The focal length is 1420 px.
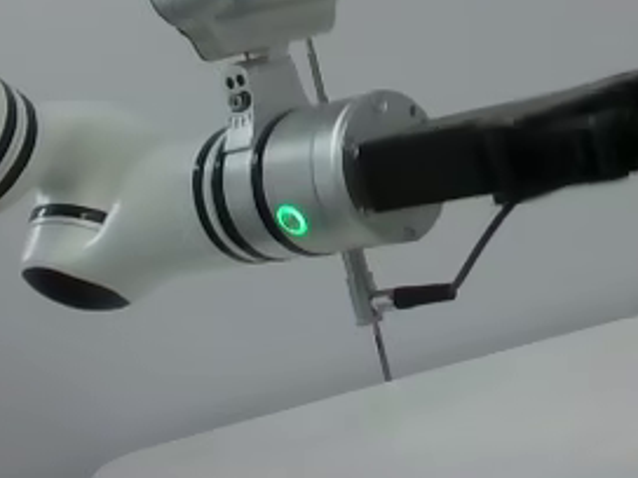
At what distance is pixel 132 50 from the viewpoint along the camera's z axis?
33.90 inches

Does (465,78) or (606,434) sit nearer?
(606,434)

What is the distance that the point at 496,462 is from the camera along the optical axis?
0.72 metres

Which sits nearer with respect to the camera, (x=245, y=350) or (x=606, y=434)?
(x=606, y=434)

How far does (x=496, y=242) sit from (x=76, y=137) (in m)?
0.38

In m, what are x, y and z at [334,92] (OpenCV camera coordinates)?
(0.009, -0.091, 0.880)

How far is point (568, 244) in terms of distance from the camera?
915mm

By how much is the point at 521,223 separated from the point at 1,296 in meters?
0.33

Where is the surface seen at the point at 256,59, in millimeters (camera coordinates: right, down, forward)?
(-25, -71, 556)

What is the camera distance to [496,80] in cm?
88.9

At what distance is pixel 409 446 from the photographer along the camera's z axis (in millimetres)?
773

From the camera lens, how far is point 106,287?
0.60m

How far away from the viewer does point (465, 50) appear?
2.897ft

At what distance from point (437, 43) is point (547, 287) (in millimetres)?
174

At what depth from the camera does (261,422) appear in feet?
2.86

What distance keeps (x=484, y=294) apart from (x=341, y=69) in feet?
0.57

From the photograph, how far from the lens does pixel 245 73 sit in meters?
0.55

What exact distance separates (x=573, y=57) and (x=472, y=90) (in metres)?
0.07

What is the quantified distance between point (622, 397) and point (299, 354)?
0.716 ft

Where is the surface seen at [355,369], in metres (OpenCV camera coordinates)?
(0.023, 0.082, 0.908)
